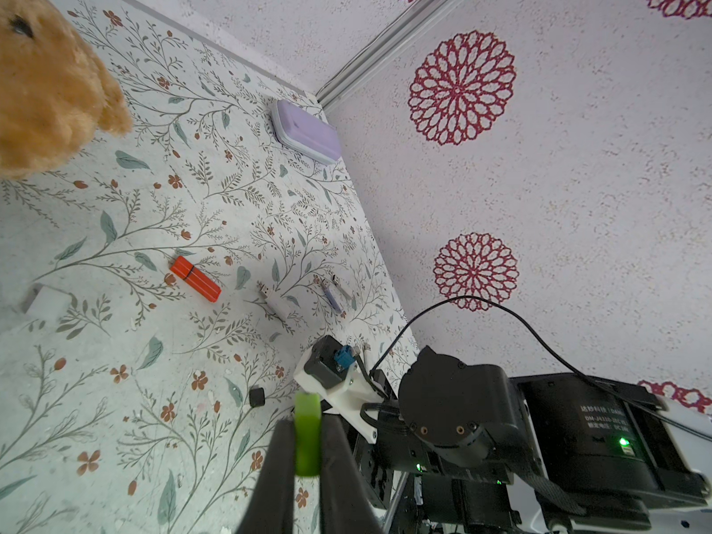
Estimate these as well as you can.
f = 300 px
### Find the depth of the small green cover at <309, 415>. (in metres)
0.088 m.

### Find the depth of the point at <584, 370>. (in metres)
0.699 m.

### Find the depth of the point at <341, 188>. (in metres)
0.669 m.

### Find the depth of the point at <604, 60>. (in metres)
0.596 m.

### Find the depth of the point at <488, 426>. (in metres)
0.204 m.

### Find the depth of the point at <540, 134>. (in metres)
0.652 m.

### Can you estimate how far the point at <540, 134> is from the small green cover at <309, 415>? (in metres)
0.737 m.

### Give me the range from the camera to the point at <406, 138>. (in metres)
0.753 m.

